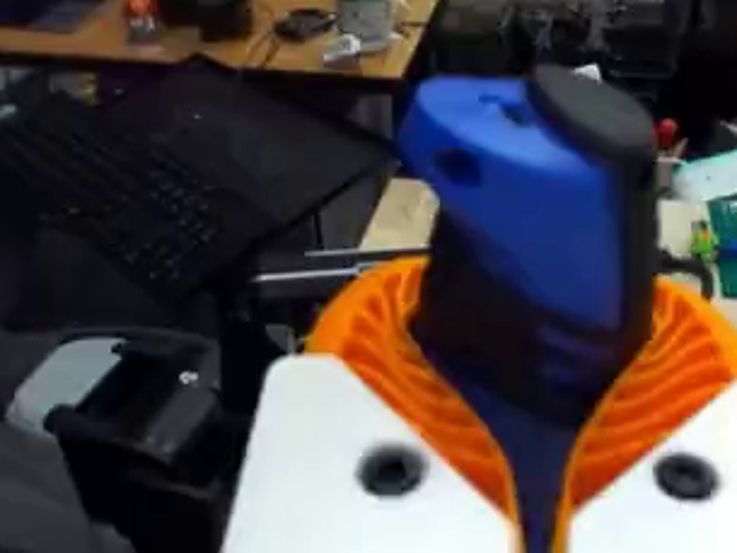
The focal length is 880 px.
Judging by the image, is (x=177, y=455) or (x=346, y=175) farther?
(x=346, y=175)

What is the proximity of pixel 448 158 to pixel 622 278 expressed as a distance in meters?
0.04

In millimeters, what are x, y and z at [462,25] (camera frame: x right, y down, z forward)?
(318, -852, 2952)

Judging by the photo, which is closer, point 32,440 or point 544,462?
point 544,462

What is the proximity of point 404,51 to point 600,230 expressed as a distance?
4.619 ft

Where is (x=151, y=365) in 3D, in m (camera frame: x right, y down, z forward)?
(-0.096, 0.040, 0.420)

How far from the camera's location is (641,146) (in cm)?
14.3

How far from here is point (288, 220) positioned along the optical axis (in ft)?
2.87

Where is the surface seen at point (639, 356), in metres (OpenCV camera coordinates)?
(0.051, 0.015, 0.161)

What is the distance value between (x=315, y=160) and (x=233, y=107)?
0.579 ft

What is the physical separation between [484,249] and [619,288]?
0.082 ft

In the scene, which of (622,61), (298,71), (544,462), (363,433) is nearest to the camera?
(363,433)

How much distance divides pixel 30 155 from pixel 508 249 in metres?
0.96

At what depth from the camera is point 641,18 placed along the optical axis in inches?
119.22

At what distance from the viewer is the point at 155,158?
3.261ft

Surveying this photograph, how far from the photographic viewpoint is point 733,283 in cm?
76.5

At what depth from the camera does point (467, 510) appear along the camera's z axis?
0.13m

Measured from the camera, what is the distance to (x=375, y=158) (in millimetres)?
958

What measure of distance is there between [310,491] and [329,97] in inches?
55.50

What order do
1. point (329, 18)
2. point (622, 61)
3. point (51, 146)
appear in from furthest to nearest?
point (622, 61), point (329, 18), point (51, 146)

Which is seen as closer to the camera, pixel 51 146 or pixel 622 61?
pixel 51 146

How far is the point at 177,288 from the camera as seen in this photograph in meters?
0.81

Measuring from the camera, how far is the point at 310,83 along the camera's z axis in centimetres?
146.8
